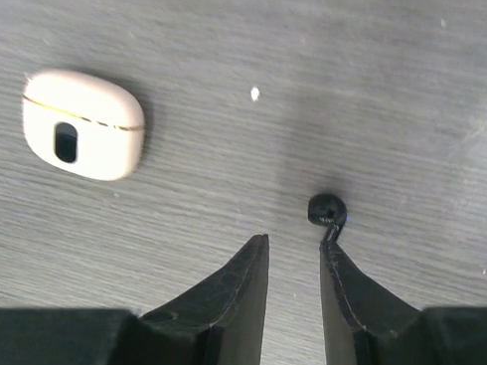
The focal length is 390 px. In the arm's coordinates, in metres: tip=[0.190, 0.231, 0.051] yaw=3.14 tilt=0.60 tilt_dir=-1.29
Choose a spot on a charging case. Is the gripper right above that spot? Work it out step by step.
Charging case: pixel (82, 122)
Going straight down, the gripper lands at: (307, 221)
Error right in the image ~ -0.093 m
Error up in the image ~ 0.045 m
Image right, in the arm's axes = (cos(yaw), sin(yaw)) = (cos(3.14), sin(3.14)) = (-1.000, 0.002)
Image up, in the arm's axes = (-sin(yaw), cos(yaw)) = (-0.002, -1.000)
Move = error right * image right + error up * image up = -0.093 * (-1.000, 0.002) + 0.045 * (-0.002, -1.000) = (0.093, -0.045) m
New position = tip + move = (0.190, 0.231) + (0.093, -0.045) = (0.283, 0.186) m
Length of the move = sqrt(0.093**2 + (-0.045)**2) = 0.103 m
Lined up (within 0.02 m)? 0.103 >= 0.02, so no
